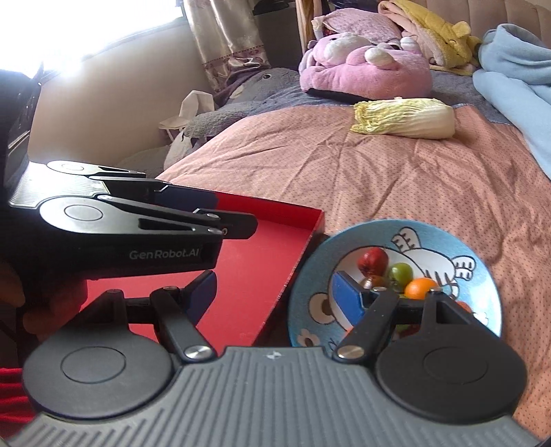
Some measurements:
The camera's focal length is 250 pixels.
Prompt: How far back from the lens is the blue fruit bowl at x=482, y=275?
Response: roughly 18.7 cm

Prompt: How far does the camera sit from the point at x=56, y=236?
Response: roughly 6.5 cm

Prompt: In this picture, how far from the camera is the point at x=153, y=81?
Response: roughly 118.9 cm

